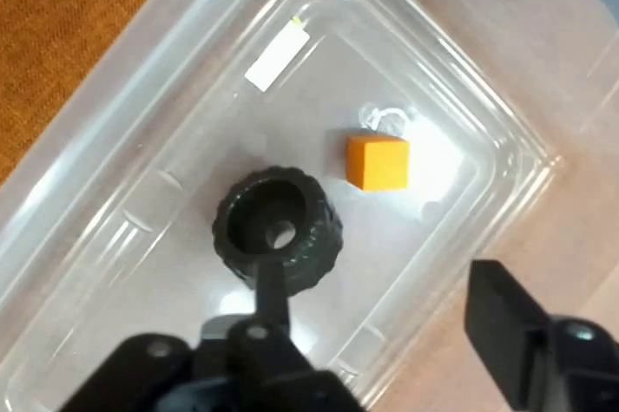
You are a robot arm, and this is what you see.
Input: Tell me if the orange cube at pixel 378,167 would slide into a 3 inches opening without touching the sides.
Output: Yes.
